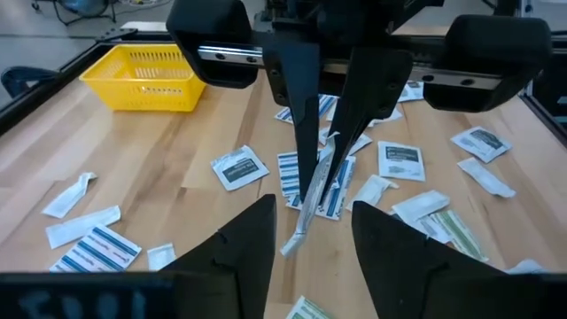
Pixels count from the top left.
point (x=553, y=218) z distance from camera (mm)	270
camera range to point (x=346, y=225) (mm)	270
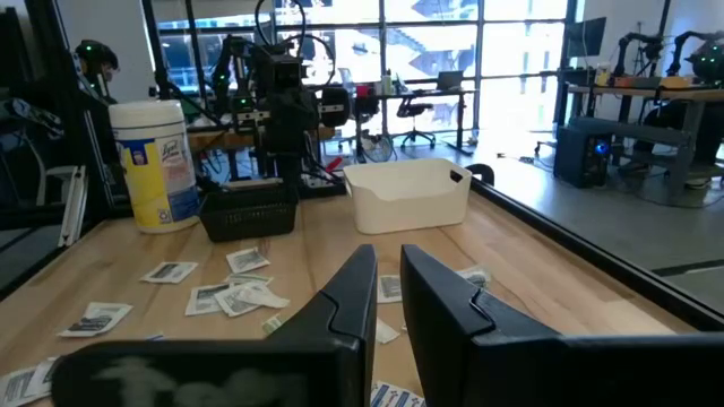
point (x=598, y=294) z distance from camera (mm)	397
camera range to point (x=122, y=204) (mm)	698
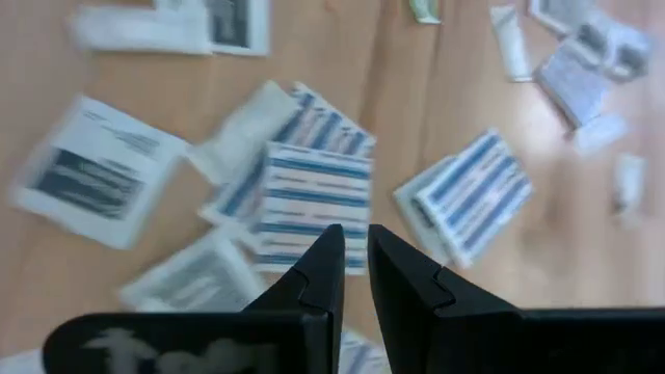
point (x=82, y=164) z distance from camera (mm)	147
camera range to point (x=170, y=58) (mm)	166
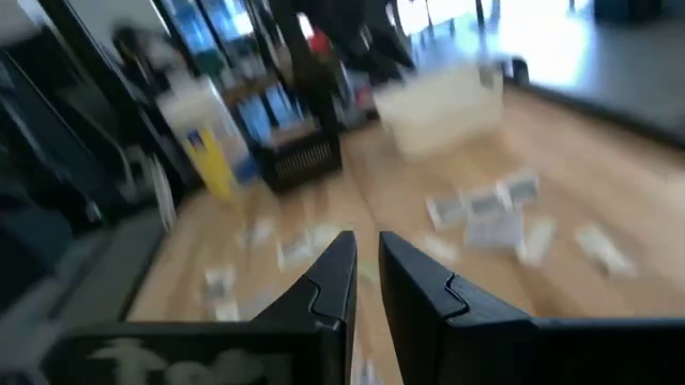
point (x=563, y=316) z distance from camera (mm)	283
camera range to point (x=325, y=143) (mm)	633
